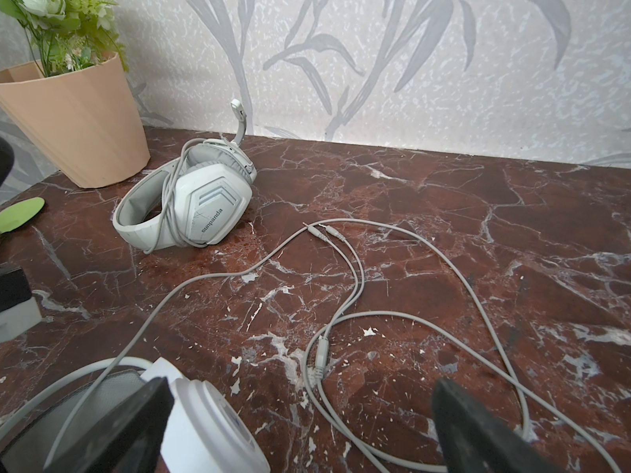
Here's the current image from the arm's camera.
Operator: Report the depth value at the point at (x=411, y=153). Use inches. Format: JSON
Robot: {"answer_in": 21.2}
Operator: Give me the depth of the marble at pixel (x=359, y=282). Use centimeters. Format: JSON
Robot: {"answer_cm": 32.7}
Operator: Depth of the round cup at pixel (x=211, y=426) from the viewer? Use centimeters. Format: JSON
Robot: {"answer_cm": 14.8}
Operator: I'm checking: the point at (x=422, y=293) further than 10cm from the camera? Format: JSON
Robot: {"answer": true}
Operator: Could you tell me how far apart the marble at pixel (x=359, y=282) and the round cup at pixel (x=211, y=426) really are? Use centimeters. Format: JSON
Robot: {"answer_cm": 21.7}
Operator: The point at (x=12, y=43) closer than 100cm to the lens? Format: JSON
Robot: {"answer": true}
